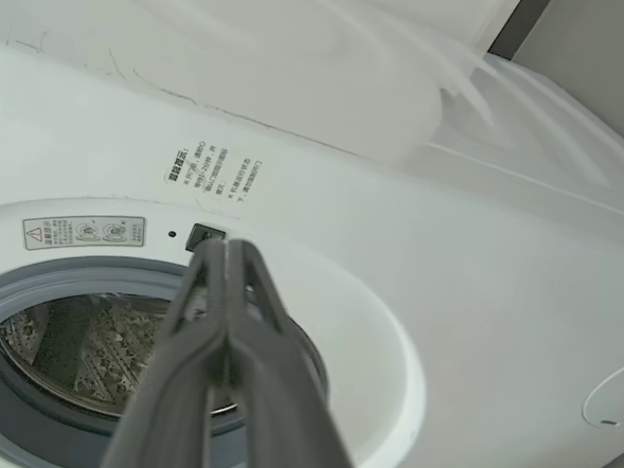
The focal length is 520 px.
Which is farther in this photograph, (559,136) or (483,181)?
(559,136)

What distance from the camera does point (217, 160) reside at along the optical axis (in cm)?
29.0

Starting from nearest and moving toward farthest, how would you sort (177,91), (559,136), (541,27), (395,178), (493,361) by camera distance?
(177,91) → (395,178) → (493,361) → (559,136) → (541,27)

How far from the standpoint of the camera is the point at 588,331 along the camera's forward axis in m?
0.42

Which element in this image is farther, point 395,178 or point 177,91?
point 395,178

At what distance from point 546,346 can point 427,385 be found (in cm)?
9.2

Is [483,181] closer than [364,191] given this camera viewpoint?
No

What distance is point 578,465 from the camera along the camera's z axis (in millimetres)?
558

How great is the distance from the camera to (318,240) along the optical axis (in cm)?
33.5

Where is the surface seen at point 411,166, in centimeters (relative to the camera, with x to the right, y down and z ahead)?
(5.8, -4.1, 32.8)

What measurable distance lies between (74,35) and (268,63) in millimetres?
142

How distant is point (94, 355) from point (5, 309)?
45.3 centimetres

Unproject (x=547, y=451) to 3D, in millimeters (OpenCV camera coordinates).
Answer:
(219, 206, 535)

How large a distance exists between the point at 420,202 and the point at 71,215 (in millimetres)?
219

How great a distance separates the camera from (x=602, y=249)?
37.4cm

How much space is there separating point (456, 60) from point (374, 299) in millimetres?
443

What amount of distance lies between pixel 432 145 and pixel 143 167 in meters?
0.20

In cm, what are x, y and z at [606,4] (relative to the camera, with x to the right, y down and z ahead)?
(39.3, -31.0, 76.6)

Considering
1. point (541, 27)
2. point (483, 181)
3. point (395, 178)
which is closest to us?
point (395, 178)

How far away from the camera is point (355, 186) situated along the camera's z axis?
313mm

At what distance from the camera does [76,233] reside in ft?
1.08

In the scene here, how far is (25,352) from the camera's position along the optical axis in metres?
0.58

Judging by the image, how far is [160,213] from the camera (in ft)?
1.08
